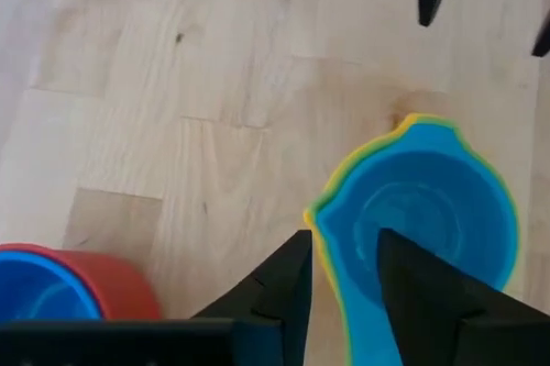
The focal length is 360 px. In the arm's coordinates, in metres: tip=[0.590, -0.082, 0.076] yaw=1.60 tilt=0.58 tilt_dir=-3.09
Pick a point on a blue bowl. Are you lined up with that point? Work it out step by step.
Blue bowl: at (17, 286)
Going straight down, the gripper lands at: (336, 256)
Offset right in the picture ≈ -0.138 m
Offset up in the picture ≈ -0.014 m
Picture right, in the arm's axes = (cos(yaw), sin(yaw)) = (cos(1.60), sin(1.60)) = (-0.029, 1.000)
Picture up, in the arm's axes = (-sin(yaw), cos(yaw)) = (-1.000, -0.029)
Move = offset right × picture right + offset up × picture up = -0.138 × (-0.029, 1.000) + (-0.014) × (-1.000, -0.029) = (0.018, -0.138) m
Goal = tip + move = (0.590, -0.082) + (0.018, -0.138) = (0.608, -0.220) m
Length of the move = √(0.018² + (-0.138)²) = 0.139 m
Lined up (within 0.02 m)? 0.139 ≥ 0.02, so no
